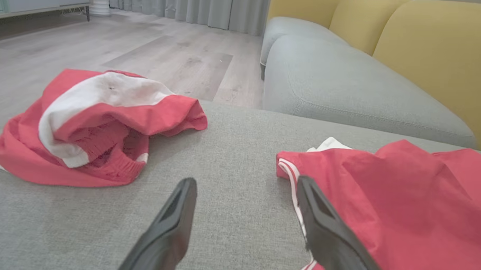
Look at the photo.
Q: The grey sofa seat at (328, 84) lands on which side, left or right, if the image is flipped top-to-bottom?
A: Right
Q: Which side border of the image, left or right, has less space between it and the grey sofa seat at (328, 84)?
A: Right
